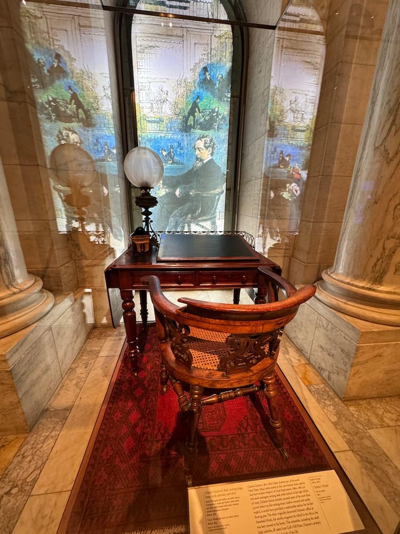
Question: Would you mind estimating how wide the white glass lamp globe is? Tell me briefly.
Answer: Close to 0.23 meters.

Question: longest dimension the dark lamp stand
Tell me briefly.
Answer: close to 0.35 meters

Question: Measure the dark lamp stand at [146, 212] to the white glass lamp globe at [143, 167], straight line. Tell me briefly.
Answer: I'd say 0.26 meters.

